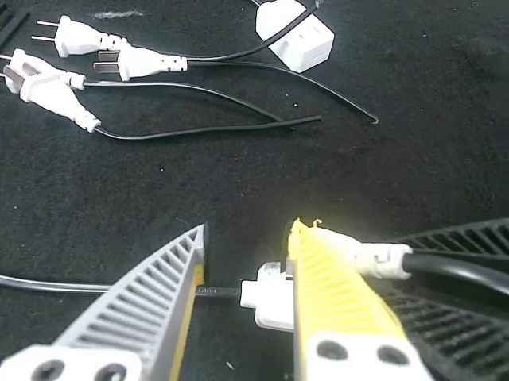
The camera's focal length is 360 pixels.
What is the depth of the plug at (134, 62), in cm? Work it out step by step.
Real size ≈ 4.8 cm
Edges: (94, 69), (175, 55)
Size in the image = √((175 - 94)² + (69 - 55)²) = 82 px
Distance = focal length · real size / size in the image = 360 · 4.8 / 82 = 21.1 cm
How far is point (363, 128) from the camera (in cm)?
22.3
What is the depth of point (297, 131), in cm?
21.7
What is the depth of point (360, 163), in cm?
21.2
